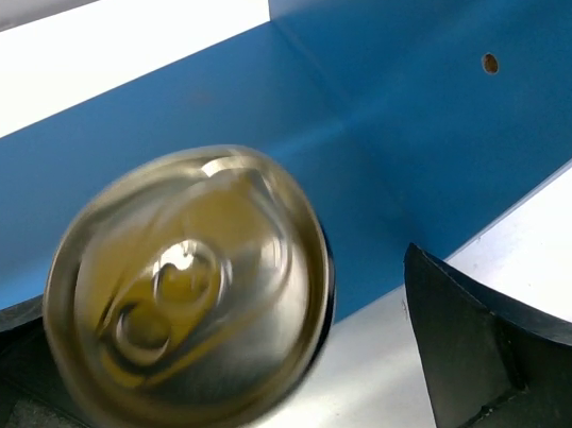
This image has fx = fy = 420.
> Checking: how far is the point at x=560, y=249 from the point at x=463, y=73?
A) 16.0 cm
B) 25.8 cm
C) 9.9 cm
A)
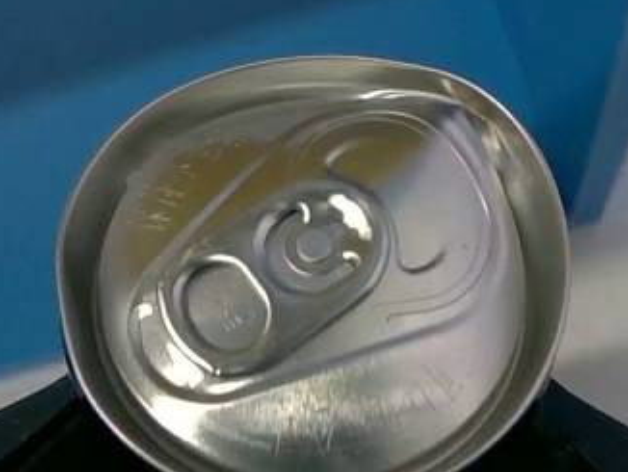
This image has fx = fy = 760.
> Checking: how far is the point at x=561, y=457 from the point at x=128, y=355?
A) 7.2 cm
B) 2.5 cm
C) 3.5 cm
D) 5.0 cm
D)
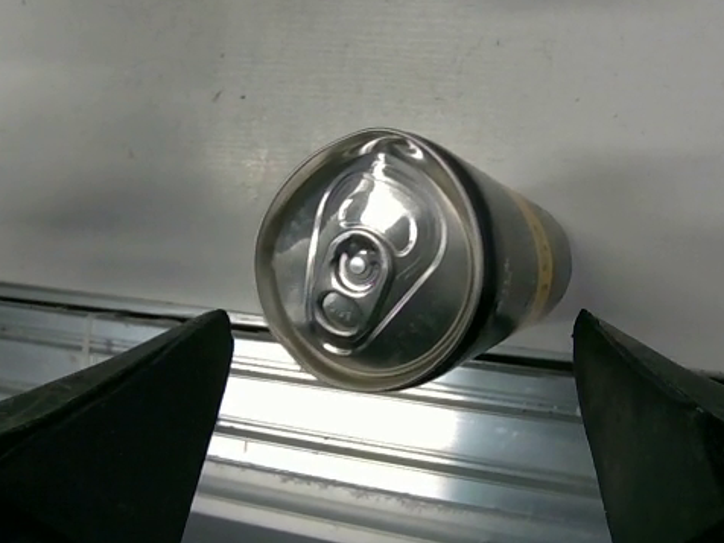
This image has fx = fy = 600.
> Checking: how far is the point at x=659, y=26 from the point at x=447, y=95?
A) 17.8 cm
B) 9.6 cm
B)
